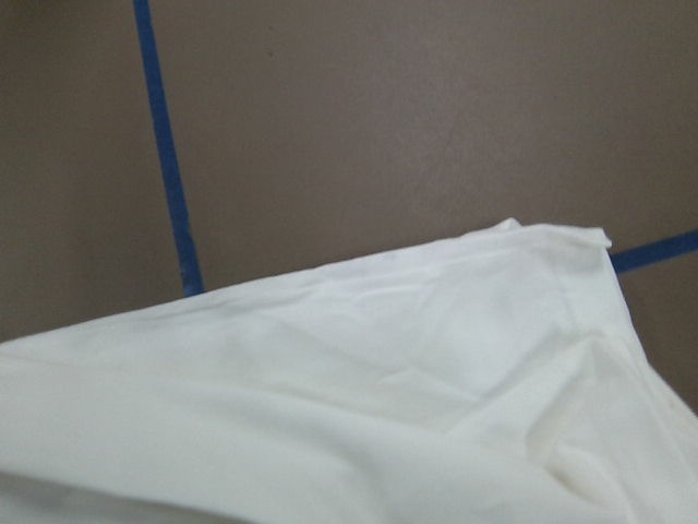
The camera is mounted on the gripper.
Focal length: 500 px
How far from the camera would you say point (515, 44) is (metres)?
I'd estimate 0.294 metres.
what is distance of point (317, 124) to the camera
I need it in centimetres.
It's 28.7 centimetres away.
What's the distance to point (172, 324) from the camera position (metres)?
Point (172, 324) sits about 0.250 metres away.
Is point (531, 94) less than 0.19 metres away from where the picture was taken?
No
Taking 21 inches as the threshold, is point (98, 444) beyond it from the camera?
No
